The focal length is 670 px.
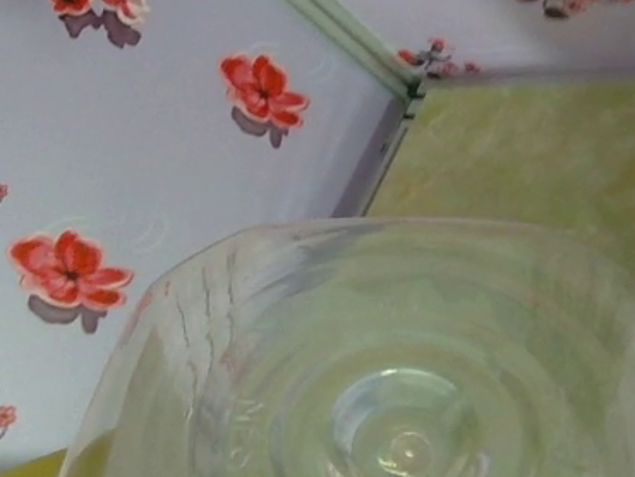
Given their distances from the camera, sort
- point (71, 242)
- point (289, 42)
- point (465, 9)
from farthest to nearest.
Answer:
point (289, 42)
point (71, 242)
point (465, 9)

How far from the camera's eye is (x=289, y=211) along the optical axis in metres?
0.799

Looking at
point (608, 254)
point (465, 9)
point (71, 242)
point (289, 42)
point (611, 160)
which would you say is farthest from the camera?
point (289, 42)

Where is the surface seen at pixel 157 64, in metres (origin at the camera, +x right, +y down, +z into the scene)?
(-0.163, -0.178, 0.689)

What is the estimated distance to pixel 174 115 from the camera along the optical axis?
708 mm

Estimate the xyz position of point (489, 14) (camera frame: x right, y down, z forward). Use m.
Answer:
(0.166, -0.216, 0.618)

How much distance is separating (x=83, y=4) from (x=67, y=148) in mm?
138

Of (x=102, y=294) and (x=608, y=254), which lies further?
(x=102, y=294)

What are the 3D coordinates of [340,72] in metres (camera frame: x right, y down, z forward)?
(0.028, -0.201, 0.800)

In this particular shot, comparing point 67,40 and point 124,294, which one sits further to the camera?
point 124,294

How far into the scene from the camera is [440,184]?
68.0cm

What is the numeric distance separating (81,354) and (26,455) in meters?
0.105

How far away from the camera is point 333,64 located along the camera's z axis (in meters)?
0.794

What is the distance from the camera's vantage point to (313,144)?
799 mm

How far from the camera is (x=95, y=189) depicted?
0.681 m

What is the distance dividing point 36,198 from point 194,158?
0.158 metres

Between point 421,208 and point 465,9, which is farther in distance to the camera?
point 421,208

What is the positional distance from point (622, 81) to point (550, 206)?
13.2 cm

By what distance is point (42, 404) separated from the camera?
69.1 cm

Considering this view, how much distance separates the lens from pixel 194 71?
710 millimetres

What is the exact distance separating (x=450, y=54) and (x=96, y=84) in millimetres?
373

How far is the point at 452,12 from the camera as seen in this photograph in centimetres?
64.8

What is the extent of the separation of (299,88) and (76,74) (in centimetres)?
24.4
